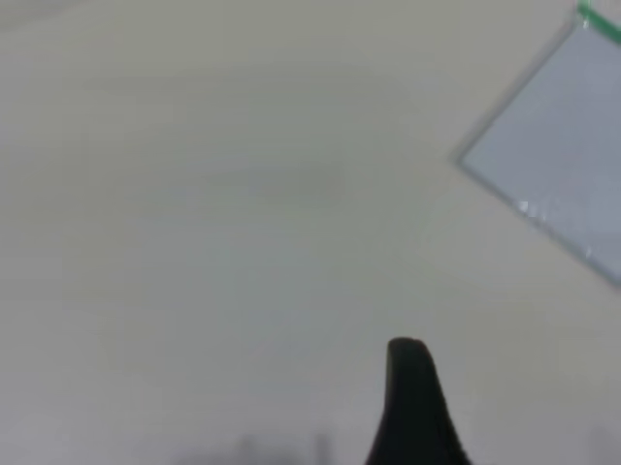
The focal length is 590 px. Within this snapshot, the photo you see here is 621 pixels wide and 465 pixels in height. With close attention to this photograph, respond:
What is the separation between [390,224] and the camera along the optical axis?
0.541m

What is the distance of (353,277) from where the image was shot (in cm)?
52.6

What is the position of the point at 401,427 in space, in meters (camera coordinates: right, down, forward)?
(0.013, 0.028, 0.090)

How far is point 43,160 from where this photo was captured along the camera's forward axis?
554mm

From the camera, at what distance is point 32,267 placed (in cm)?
52.3

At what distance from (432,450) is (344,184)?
475mm

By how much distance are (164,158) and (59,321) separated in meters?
0.171

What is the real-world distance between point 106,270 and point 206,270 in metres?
0.087

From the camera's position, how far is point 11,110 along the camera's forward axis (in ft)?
1.866

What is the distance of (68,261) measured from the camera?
52.5 cm

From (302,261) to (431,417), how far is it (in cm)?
43.8

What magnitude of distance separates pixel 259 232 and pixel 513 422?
269 millimetres

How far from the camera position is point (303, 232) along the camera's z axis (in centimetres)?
53.8

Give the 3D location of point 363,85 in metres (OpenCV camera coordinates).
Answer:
(0.045, -0.150, 0.580)

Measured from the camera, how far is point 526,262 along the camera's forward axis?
1.746 feet

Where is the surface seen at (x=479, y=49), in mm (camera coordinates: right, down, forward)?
(160, -187, 589)

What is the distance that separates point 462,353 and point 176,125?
1.099 feet

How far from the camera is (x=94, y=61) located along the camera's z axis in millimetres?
586
